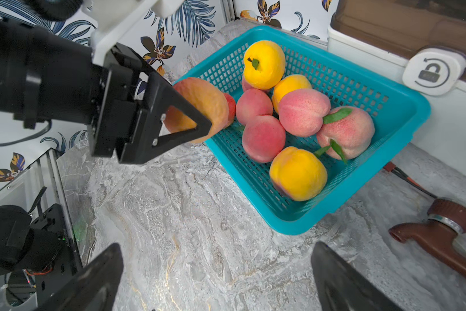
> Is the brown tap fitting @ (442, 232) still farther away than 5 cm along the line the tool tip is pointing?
yep
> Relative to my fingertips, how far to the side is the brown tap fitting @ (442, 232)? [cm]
right: 27.9 cm
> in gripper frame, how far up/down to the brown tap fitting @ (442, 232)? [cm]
down: 11.1 cm
